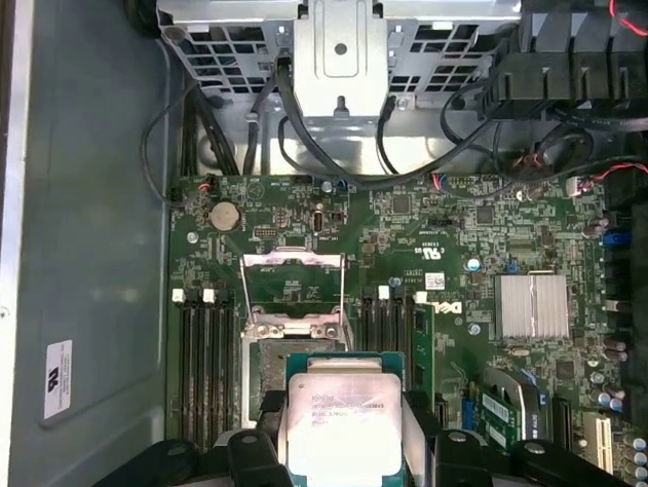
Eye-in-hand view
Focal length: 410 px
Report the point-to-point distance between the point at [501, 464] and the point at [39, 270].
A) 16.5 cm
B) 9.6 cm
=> A) 16.5 cm
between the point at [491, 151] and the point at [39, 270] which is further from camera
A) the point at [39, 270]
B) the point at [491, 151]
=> B) the point at [491, 151]
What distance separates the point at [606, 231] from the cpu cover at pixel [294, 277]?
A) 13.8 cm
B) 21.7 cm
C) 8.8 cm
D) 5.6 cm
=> B) 21.7 cm
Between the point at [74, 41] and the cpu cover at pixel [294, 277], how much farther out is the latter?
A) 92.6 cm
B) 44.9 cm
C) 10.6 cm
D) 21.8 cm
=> C) 10.6 cm
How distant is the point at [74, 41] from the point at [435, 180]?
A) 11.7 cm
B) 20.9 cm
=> B) 20.9 cm
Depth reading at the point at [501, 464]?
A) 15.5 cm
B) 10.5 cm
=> B) 10.5 cm
